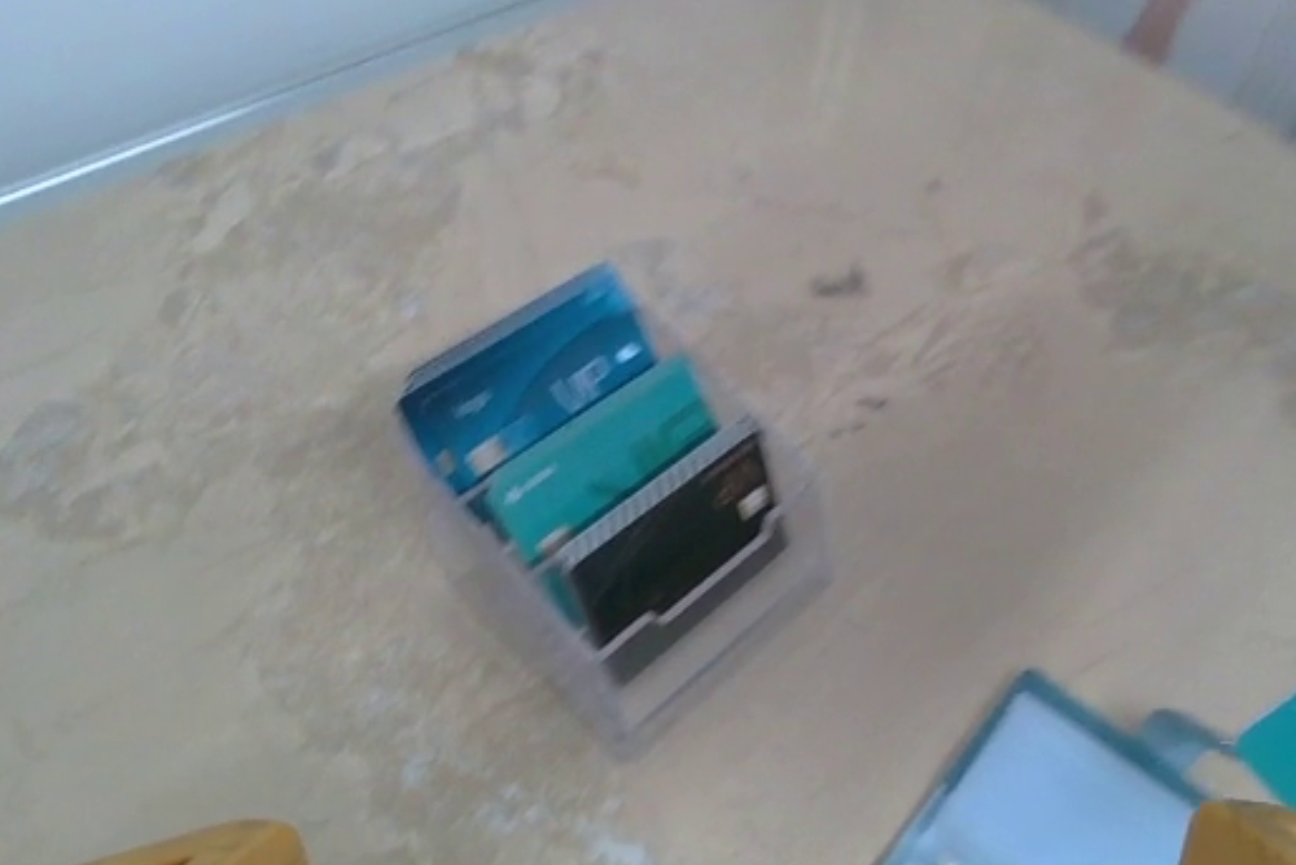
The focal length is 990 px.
What's the minimum gripper opening that fits around the teal credit card at pixel (603, 455)?

1.2 inches

Where along the depth axis is the teal credit card at pixel (603, 455), counting from the camera?

13.0 inches

